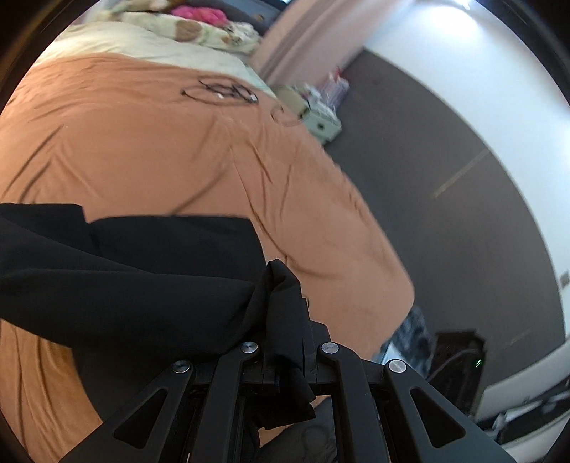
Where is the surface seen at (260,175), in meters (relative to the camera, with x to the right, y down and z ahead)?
(-0.051, -0.156, 0.464)

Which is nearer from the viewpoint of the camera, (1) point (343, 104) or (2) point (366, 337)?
(2) point (366, 337)

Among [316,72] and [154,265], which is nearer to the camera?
[154,265]

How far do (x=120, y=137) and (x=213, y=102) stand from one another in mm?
319

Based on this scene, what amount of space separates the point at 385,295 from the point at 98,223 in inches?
23.82

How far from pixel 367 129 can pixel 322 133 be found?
1.110 ft

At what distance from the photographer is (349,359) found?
2.81 inches

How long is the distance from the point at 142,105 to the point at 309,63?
135.5cm

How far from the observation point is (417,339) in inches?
47.34

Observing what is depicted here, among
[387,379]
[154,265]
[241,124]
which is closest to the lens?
[387,379]

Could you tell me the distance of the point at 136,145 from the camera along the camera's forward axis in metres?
0.306

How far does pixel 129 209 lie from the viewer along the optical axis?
257 mm

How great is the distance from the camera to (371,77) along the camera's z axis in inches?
47.71

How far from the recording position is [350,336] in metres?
0.370

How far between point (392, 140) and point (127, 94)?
4.907 ft

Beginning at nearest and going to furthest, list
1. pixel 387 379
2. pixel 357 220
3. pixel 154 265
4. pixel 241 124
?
1. pixel 387 379
2. pixel 154 265
3. pixel 241 124
4. pixel 357 220

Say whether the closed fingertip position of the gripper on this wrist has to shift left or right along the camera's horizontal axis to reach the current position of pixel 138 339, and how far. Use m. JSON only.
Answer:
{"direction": "left", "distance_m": 0.065}

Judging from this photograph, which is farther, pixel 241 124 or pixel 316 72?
pixel 316 72

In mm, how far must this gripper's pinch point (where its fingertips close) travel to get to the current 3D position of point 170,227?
200

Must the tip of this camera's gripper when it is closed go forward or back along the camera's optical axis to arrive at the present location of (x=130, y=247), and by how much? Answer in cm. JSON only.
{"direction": "forward", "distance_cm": 8.1}

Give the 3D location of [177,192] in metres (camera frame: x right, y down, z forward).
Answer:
(-0.173, -0.089, 0.321)

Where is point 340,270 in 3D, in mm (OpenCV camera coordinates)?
(119, 50, 454)

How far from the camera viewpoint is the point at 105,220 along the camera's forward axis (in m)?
0.204

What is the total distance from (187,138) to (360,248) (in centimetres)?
49.4

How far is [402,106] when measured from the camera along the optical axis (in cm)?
113.2

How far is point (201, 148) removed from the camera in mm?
396

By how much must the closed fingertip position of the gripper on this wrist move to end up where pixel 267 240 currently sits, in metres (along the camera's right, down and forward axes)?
(-0.028, -0.045, 0.252)
